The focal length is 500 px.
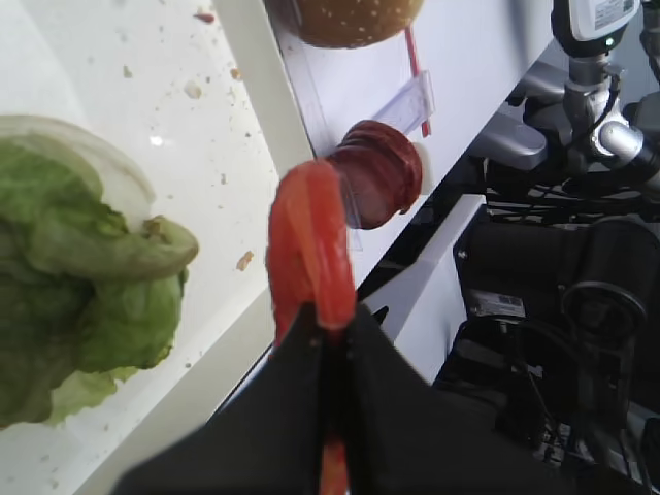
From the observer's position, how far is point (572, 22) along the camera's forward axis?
19.77 inches

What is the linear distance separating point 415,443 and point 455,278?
1.403 ft

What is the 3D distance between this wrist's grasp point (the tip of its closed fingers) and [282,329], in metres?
0.01

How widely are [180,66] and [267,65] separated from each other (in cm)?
4.4

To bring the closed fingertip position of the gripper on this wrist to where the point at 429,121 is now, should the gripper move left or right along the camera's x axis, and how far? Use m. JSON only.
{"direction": "right", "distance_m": 0.086}

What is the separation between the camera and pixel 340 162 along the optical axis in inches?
11.68

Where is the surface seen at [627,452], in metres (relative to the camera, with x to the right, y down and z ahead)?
(0.311, 0.240, 0.533)

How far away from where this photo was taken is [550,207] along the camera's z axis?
970 mm

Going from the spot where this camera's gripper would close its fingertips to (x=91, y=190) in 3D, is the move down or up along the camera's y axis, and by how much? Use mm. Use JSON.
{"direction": "up", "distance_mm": 38}

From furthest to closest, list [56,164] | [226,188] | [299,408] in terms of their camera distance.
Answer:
[226,188] → [56,164] → [299,408]

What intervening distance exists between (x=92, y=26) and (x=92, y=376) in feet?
0.44

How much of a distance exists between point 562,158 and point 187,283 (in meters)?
0.83

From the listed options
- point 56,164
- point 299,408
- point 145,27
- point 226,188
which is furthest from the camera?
point 226,188

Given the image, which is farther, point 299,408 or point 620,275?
point 620,275

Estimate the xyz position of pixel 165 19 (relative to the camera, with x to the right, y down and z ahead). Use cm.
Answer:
(-7.4, -9.1, 22.6)

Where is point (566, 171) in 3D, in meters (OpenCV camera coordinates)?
(0.430, -0.094, 0.930)

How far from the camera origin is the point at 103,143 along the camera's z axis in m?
0.20

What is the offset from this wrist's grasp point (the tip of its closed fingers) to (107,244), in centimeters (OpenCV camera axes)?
(-7.2, -2.1, 4.1)

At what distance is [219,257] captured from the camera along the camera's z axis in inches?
10.41

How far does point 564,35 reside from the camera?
0.53 metres

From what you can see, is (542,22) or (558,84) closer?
(542,22)

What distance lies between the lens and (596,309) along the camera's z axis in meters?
0.41

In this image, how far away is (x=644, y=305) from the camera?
15.17 inches

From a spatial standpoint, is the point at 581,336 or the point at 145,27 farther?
the point at 581,336

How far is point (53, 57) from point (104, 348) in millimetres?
109

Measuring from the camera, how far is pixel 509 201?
3.335 feet

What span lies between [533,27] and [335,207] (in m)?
0.65
